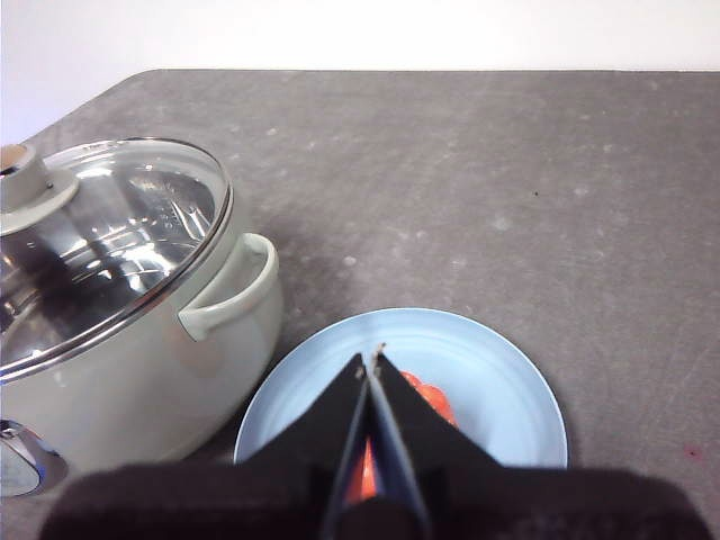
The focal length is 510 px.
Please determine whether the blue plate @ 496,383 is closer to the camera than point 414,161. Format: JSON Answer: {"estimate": true}
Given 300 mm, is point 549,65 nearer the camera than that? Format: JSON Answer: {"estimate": false}
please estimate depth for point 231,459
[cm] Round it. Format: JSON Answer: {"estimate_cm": 34}
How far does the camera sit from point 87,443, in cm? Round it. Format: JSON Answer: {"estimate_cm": 28}
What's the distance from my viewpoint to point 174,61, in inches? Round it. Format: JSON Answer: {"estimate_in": 38}
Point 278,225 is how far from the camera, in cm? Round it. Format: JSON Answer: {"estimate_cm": 53}
